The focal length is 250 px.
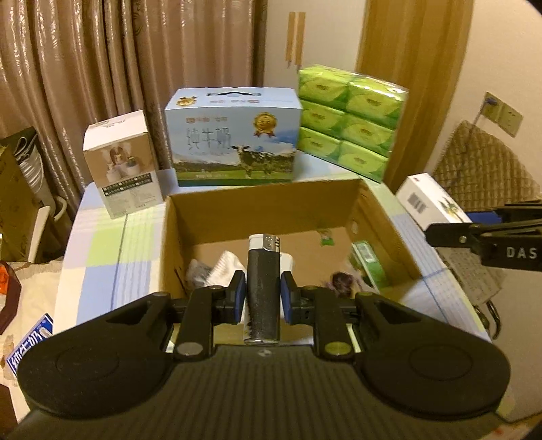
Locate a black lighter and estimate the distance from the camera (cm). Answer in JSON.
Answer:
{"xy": [263, 288], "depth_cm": 15.1}

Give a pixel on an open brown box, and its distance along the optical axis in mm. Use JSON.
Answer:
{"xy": [271, 206], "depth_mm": 431}

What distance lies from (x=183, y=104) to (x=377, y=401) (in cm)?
52.5

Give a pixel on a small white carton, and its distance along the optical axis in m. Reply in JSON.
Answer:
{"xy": [124, 162], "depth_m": 0.428}

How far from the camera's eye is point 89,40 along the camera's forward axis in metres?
0.794

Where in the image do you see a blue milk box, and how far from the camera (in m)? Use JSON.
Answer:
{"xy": [234, 135], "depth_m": 0.497}

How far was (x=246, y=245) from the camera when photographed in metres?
0.473

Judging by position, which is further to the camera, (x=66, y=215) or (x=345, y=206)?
(x=66, y=215)

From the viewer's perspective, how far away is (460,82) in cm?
63.8

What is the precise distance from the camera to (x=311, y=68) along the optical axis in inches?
21.52

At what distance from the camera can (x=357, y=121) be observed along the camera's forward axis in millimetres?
554

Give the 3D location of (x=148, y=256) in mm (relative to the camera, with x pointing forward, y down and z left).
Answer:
(444, 77, 222)

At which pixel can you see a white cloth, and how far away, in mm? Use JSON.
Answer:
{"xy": [225, 269], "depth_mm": 359}

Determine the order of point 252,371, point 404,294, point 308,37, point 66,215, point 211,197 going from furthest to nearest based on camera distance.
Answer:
1. point 66,215
2. point 308,37
3. point 211,197
4. point 404,294
5. point 252,371

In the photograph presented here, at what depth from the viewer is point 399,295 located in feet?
0.985

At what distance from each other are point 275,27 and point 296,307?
4.054 feet

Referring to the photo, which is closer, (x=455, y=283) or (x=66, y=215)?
(x=455, y=283)

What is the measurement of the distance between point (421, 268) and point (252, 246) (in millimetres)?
441

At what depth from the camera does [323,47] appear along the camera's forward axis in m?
0.666

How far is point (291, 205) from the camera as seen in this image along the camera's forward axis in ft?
1.440

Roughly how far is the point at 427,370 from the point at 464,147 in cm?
96.0

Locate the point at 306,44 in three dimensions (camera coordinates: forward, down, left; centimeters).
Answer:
(75.6, -62.1, -15.0)

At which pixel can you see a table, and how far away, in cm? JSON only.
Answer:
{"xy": [108, 244], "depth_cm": 45.1}
